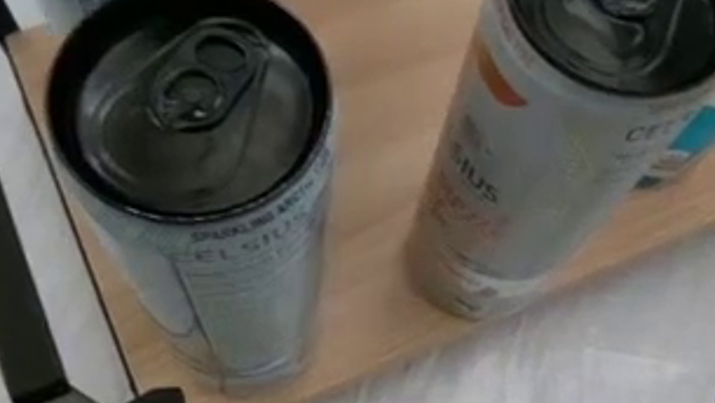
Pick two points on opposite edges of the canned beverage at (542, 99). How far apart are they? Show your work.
Real span: about 5.3 cm
Edge pixels: (465, 59), (656, 159)
Span in pixels = sqrt((656 - 465)^2 + (159 - 59)^2) = 216 px
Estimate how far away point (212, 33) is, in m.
0.150
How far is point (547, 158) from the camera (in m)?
0.188
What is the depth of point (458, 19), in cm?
34.2
